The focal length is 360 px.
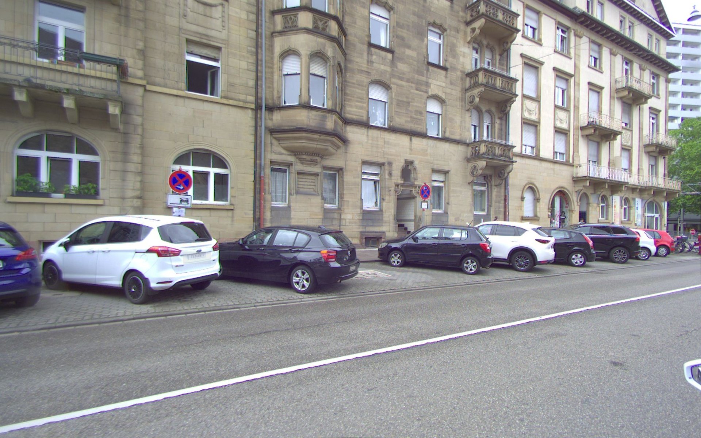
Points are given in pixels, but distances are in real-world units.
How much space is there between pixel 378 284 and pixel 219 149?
7941 mm

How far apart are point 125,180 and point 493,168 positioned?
18.1 metres

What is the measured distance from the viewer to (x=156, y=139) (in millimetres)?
12004

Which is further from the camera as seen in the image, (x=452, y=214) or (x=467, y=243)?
(x=452, y=214)

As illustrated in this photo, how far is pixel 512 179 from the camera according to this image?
21.9m

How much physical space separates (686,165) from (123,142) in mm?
86467

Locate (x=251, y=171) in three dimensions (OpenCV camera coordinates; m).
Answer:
(-3.89, -1.84, 13.66)

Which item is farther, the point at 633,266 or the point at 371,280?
the point at 633,266

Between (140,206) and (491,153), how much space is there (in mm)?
16610

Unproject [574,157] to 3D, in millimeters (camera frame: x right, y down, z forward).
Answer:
(15635, -4377, 25424)

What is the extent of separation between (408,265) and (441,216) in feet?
24.0

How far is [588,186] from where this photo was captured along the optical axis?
87.1 ft

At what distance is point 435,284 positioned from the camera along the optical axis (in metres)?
9.49

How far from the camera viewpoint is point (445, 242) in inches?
463

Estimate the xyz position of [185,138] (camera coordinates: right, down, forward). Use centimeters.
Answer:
(-583, -276, 1247)

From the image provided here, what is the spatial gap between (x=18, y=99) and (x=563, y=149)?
2829 cm

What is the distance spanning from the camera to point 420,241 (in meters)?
12.1

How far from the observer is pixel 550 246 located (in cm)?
1278

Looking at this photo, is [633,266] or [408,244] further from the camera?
[633,266]

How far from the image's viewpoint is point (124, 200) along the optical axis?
11227 millimetres

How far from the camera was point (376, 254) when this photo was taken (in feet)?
43.0

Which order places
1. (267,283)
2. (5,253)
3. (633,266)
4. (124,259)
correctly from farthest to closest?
(633,266) > (267,283) > (124,259) > (5,253)

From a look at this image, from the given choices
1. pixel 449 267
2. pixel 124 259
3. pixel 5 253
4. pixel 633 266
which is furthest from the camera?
pixel 633 266
